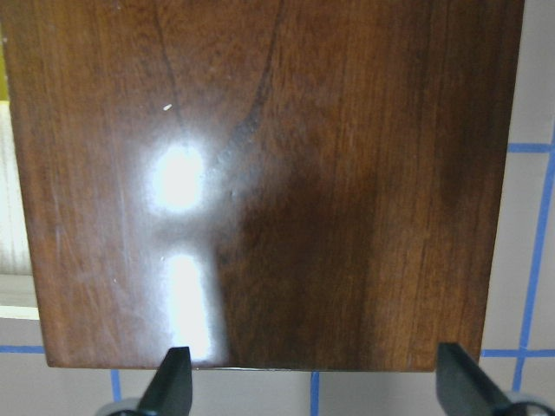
Tell me: pixel [533, 217] or pixel [398, 229], which is nearer the camera?
=> The nearer one is pixel [398, 229].
How far away from the viewer does pixel [309, 13] sit?
=> It's about 19.5 cm away.
What's the camera depth reading for pixel [423, 244]?
=> Somewhere near 22.0 cm.
Check whether the distance from the camera to pixel [101, 79] exceeds 30 cm.
=> no
Using depth, how far is pixel [210, 269] from pixel [398, 229]?
=> About 10.6 cm, straight-line.
I'm checking: pixel [136, 83] further than 50 cm from the camera?
=> no
Report the depth value at pixel [210, 269].
=> Depth: 22.6 cm.
